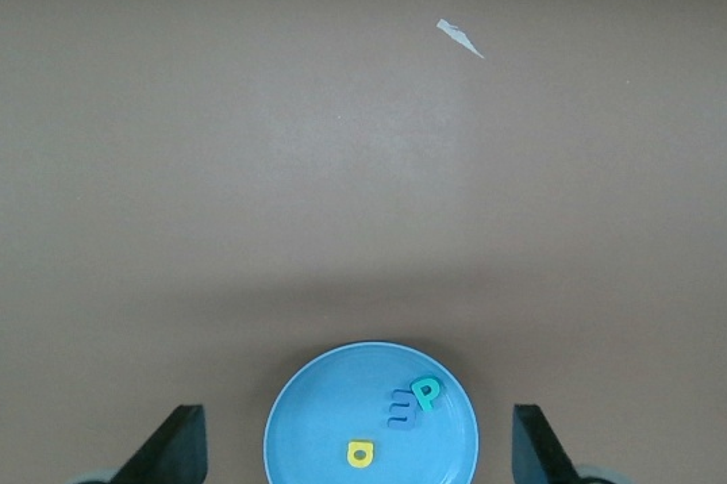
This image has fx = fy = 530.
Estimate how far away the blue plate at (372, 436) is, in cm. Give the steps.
True size ≈ 19.7 cm
Edges: (265, 439), (477, 439)
Size in the image = 477 - 265 = 212 px
Depth = focal length × true size / size in the image = 530 × 19.7 / 212 = 49.2 cm
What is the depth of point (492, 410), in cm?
51.3
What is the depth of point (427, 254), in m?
0.502
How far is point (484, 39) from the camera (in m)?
0.497
